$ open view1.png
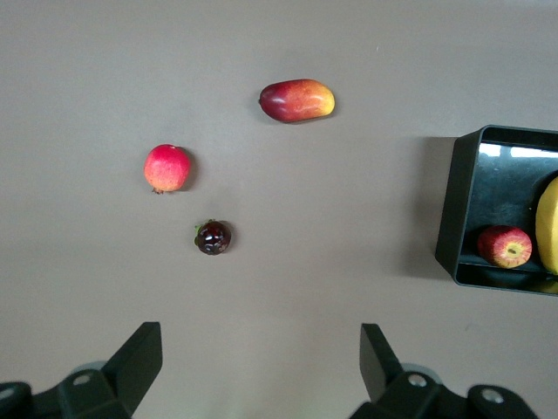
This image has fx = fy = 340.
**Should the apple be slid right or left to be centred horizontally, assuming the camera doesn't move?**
left

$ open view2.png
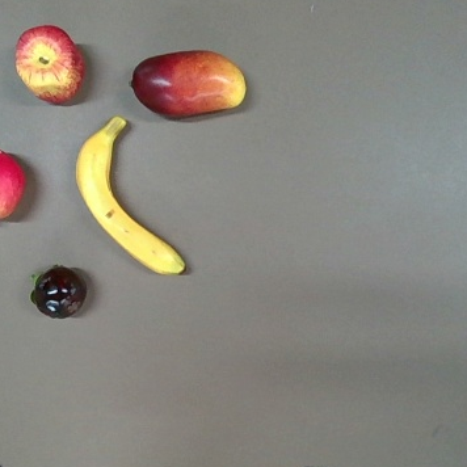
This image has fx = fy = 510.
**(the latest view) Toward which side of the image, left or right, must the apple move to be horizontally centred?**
right

